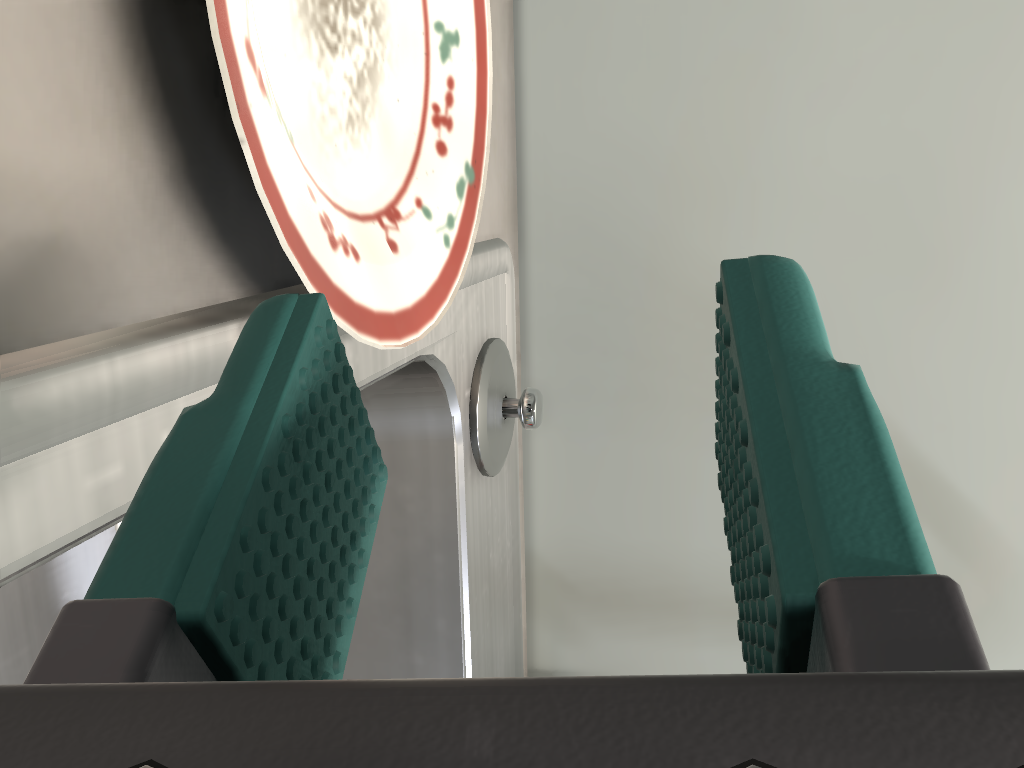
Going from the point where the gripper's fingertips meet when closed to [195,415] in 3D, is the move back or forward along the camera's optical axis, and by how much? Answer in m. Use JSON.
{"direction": "back", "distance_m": 0.025}

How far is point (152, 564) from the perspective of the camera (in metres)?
0.089

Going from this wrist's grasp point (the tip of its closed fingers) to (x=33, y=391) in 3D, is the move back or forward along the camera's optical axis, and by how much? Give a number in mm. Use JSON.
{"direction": "forward", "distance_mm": 25}

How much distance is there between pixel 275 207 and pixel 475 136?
16.2 cm

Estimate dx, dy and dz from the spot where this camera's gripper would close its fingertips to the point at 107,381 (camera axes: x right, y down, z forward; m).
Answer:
(-0.082, 0.000, 0.043)

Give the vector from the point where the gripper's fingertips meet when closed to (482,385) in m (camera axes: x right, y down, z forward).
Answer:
(-0.017, 0.001, 0.279)

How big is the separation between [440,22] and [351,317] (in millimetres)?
141

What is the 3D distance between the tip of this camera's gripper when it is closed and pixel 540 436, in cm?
39.1

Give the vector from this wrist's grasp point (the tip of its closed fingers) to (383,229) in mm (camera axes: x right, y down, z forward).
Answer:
(-44, -48, 151)

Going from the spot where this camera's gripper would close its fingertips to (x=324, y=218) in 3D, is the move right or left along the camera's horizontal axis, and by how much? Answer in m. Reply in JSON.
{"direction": "left", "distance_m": 0.052}

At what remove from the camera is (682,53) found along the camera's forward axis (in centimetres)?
45.6

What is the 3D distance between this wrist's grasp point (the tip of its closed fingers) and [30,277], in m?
0.095

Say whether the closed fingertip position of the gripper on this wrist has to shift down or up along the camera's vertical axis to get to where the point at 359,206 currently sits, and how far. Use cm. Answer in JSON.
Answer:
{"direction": "up", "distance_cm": 5.3}

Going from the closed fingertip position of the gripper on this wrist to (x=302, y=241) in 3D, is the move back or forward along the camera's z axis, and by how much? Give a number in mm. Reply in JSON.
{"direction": "forward", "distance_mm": 84}

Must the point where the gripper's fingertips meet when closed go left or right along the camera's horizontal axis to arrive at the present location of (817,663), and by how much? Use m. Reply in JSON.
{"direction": "right", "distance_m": 0.023}

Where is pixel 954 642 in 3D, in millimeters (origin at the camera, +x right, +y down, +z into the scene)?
(34, 20, 69)

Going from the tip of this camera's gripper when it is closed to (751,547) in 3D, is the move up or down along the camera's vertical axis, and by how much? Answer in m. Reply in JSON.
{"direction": "down", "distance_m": 0.018}

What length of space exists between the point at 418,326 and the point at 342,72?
80 mm

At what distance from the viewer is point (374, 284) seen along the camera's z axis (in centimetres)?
26.2

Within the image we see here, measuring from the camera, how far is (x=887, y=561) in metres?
0.077
